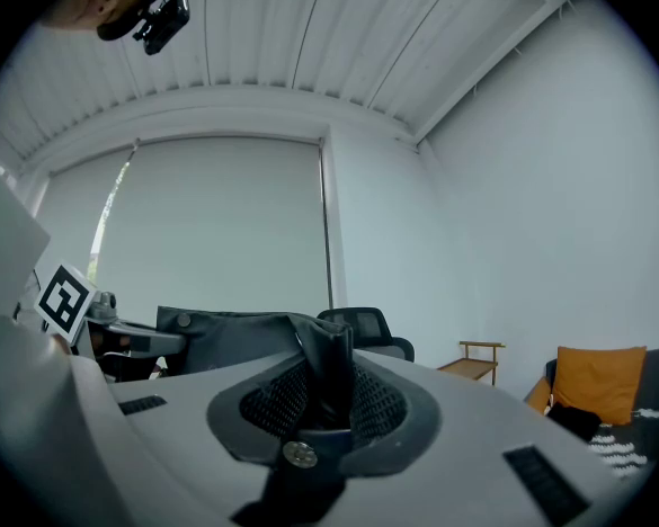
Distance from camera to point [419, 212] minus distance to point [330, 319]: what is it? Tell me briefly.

About 513 mm further away.

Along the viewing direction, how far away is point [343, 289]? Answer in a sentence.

I'd say 951 mm.

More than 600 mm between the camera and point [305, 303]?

yes

